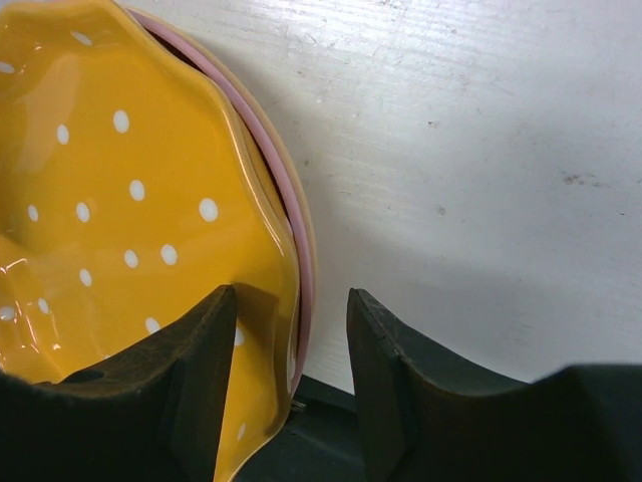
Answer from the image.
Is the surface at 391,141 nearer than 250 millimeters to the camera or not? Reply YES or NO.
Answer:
YES.
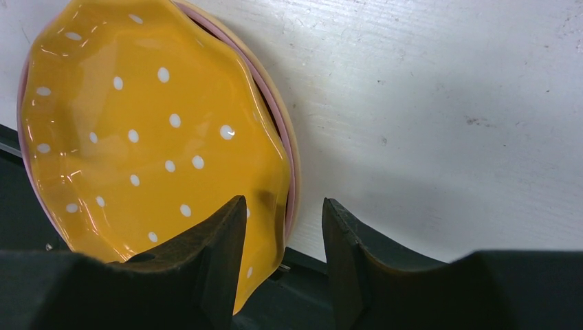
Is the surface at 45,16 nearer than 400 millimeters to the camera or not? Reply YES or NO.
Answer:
YES.
